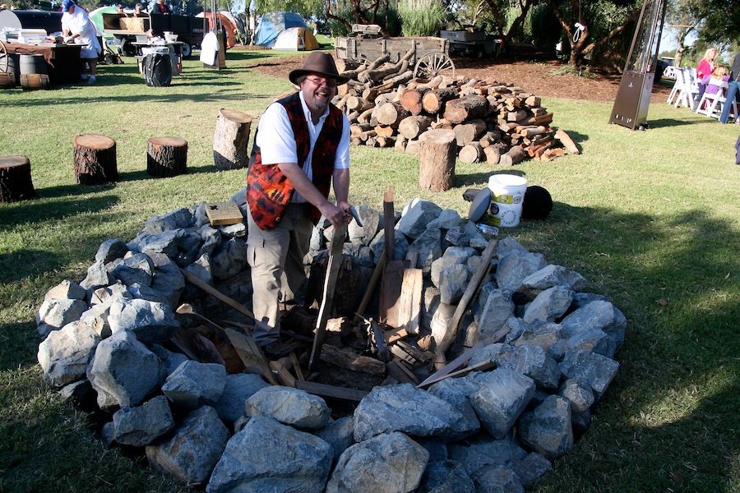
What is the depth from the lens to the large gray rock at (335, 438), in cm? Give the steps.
Edges: (321, 439), (352, 416)
True size parallel to the image plane ≈ 18.3 cm
Apparent size = √((352 − 321)² + (439 − 416)²) = 39 px
Focal length ≈ 560 px
Depth = focal length × true size ÷ apparent size = 560 × 18.3 ÷ 39 = 262.8 cm
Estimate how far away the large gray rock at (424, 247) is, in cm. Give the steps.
Edges: (427, 228), (426, 271)
True size parallel to the image plane ≈ 36.6 cm
Apparent size = √((427 − 426)² + (271 − 228)²) = 43 px
Depth = focal length × true size ÷ apparent size = 560 × 36.6 ÷ 43 = 476.7 cm
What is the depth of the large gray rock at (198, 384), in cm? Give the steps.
Edges: (162, 385), (225, 384)
True size parallel to the image plane ≈ 30.9 cm
Apparent size = √((225 − 162)² + (385 − 384)²) = 63 px
Depth = focal length × true size ÷ apparent size = 560 × 30.9 ÷ 63 = 274.7 cm
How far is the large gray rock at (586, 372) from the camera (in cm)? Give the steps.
Edges: (565, 354), (608, 385)
True size parallel to the image plane ≈ 30.9 cm
Apparent size = √((608 − 565)² + (385 − 354)²) = 53 px
Depth = focal length × true size ÷ apparent size = 560 × 30.9 ÷ 53 = 326.5 cm
